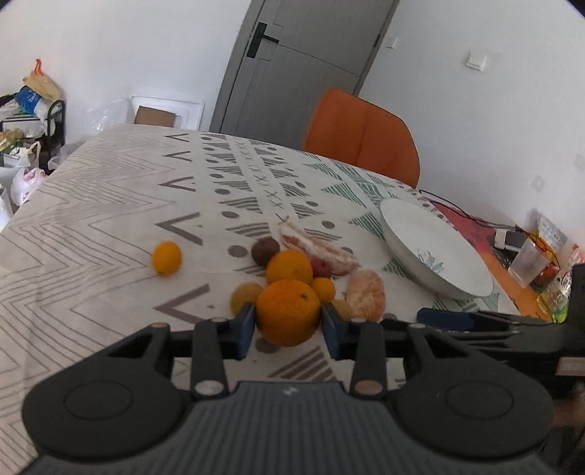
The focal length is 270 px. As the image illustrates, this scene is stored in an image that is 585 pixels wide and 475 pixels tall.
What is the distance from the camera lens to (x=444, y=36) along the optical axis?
934mm

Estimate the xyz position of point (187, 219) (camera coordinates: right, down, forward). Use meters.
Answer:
(-0.097, -0.023, 0.244)

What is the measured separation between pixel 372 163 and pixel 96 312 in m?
0.917

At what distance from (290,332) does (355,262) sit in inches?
6.02

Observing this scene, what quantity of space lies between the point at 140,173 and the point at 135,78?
1.456 m

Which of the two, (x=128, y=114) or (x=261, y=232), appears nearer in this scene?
(x=261, y=232)

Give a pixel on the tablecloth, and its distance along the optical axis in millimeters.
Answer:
(110, 205), 220 millimeters

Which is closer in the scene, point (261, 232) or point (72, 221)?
point (72, 221)

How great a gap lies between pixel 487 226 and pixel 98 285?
1009 mm

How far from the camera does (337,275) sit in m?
0.266

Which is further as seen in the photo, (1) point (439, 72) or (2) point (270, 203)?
(1) point (439, 72)

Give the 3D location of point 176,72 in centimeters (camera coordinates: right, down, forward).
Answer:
(-66.0, -99.6, 125.3)

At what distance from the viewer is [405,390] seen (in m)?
0.055

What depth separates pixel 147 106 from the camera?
1.305m

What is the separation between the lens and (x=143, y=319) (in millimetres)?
154

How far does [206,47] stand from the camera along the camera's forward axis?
120.6 centimetres

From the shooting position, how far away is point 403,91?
126.4 centimetres

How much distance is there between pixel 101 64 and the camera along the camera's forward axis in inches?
40.57
